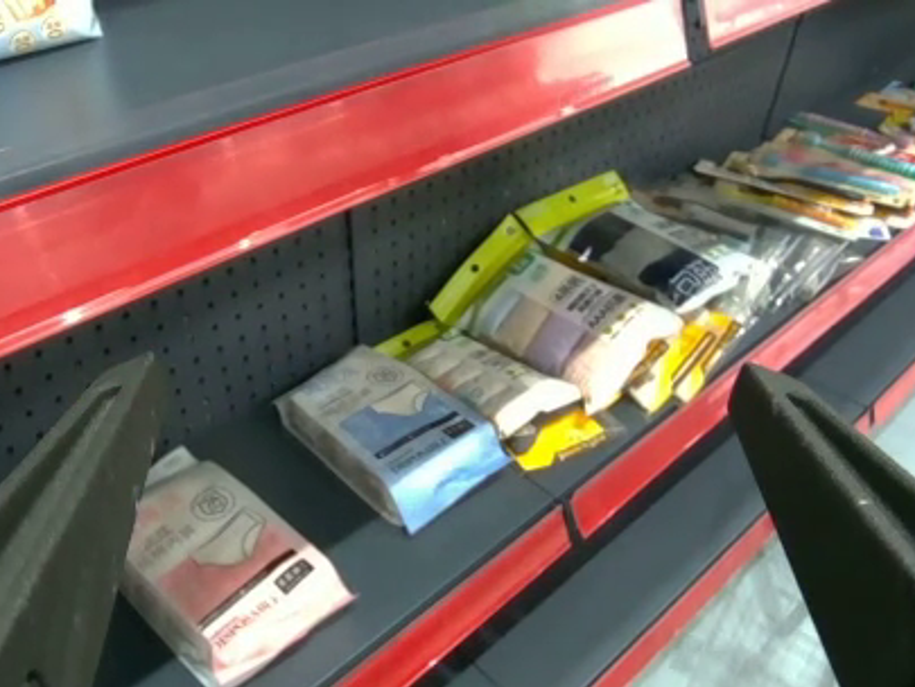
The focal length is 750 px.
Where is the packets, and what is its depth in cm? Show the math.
Pixel: (218, 577)
Endpoints: (149, 627), (275, 514)
Size in the image = √((275 - 149)² + (627 - 514)²) = 169 px
True size ≈ 13.1 cm
Depth = focal length × true size / size in the image = 750 × 13.1 / 169 = 58.1 cm
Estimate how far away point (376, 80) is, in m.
0.281
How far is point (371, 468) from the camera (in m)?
0.644
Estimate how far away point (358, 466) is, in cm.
66.6
